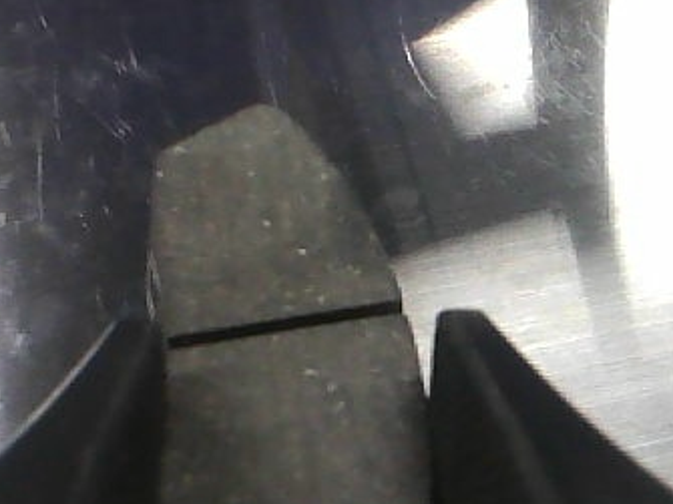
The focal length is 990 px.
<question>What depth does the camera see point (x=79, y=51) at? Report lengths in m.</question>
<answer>~0.295 metres</answer>
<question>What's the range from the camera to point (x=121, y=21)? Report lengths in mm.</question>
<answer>~301 millimetres</answer>
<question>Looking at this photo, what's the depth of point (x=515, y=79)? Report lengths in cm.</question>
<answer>~29.7 centimetres</answer>
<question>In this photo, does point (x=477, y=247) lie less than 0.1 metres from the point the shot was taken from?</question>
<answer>no</answer>
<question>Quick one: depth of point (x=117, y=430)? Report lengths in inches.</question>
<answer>~3.6 inches</answer>
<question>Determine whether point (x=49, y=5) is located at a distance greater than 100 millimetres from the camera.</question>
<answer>yes</answer>
